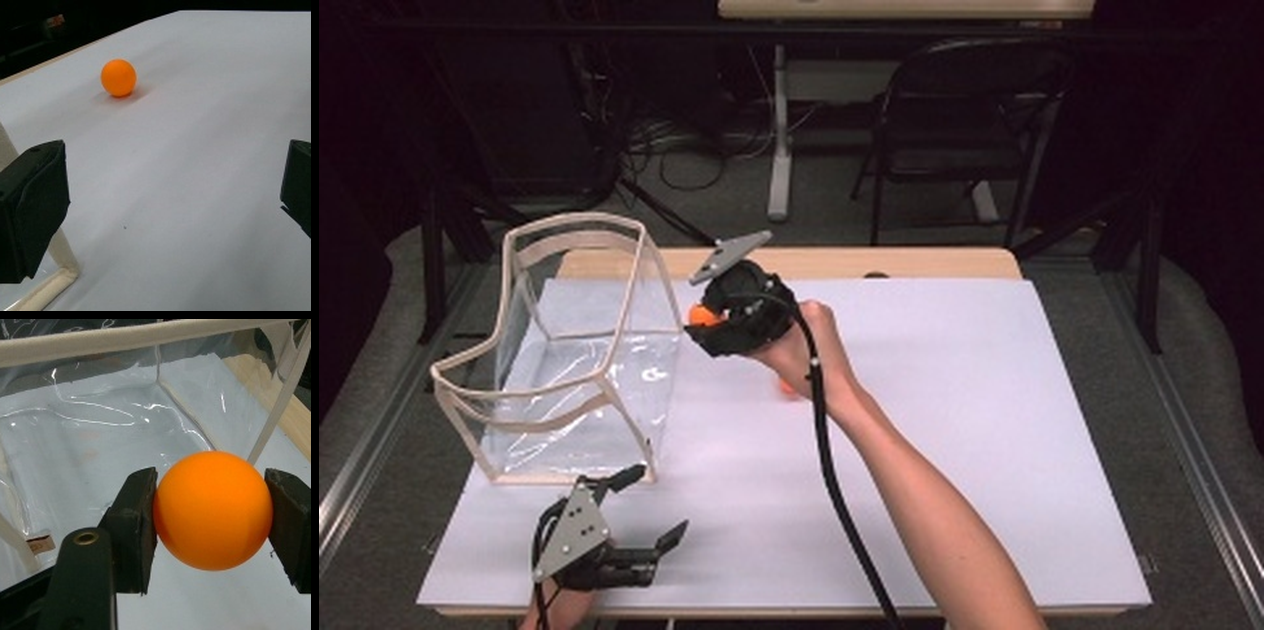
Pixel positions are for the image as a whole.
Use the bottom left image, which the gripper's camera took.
The depth of the spot at (115, 455) minus the depth of the spot at (267, 567) comes out to 2.6 in.
Of the spot at (249, 586) and the spot at (131, 410), the one farther from the camera is the spot at (131, 410).
The spot at (184, 350) is at a depth of 18.0 in.
